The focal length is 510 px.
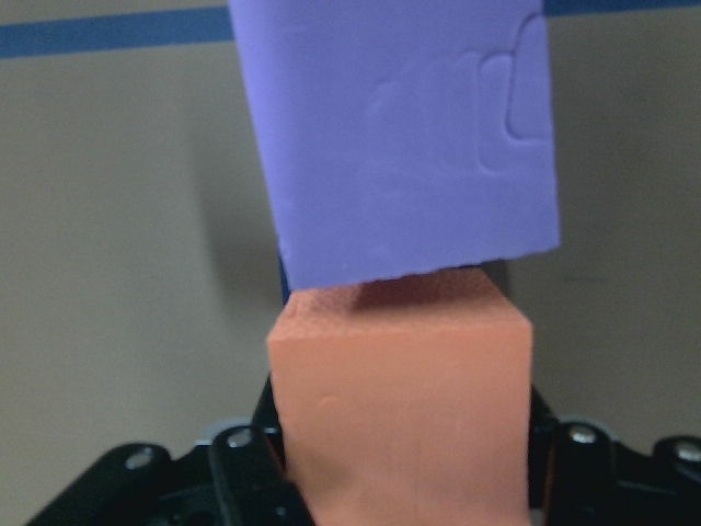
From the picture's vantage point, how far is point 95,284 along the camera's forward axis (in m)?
0.18

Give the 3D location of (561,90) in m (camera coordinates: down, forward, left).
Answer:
(-0.051, 0.154, -0.061)

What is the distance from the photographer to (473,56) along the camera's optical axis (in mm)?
96

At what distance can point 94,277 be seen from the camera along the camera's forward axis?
17.6cm

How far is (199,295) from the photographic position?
17.6 cm

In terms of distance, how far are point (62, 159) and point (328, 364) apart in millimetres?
119

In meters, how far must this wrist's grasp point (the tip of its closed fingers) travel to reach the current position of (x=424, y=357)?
0.05

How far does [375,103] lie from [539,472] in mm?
91

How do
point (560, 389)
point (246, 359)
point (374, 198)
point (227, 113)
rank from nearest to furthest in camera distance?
point (374, 198)
point (560, 389)
point (227, 113)
point (246, 359)

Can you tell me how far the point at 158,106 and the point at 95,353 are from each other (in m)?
0.09

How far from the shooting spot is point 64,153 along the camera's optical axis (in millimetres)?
166

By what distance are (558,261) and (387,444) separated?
0.09m

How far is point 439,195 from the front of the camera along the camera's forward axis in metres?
0.10

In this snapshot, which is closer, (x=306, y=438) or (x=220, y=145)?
(x=306, y=438)

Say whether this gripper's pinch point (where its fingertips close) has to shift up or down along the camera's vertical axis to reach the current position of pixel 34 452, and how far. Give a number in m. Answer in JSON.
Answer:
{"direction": "down", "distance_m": 0.034}

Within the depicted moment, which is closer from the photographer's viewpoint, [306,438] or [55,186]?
[306,438]

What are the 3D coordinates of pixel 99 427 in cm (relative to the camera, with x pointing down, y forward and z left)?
(6.2, 19.1, 9.7)

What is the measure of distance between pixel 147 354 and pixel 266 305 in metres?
0.05

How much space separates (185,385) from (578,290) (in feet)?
0.46

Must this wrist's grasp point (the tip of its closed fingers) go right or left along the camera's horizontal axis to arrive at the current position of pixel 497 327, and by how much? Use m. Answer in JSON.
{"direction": "right", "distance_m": 0.018}

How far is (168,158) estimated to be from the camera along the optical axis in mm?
164

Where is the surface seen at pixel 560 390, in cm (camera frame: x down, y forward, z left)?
(3.4, 13.6, -5.3)

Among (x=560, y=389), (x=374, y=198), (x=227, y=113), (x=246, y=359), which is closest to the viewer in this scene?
(x=374, y=198)

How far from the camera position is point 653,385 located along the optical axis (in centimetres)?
17.7

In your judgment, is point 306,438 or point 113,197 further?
point 113,197

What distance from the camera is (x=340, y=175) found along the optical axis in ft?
0.34

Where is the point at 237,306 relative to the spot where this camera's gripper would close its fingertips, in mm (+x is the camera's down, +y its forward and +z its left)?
(-23, 17, 53)
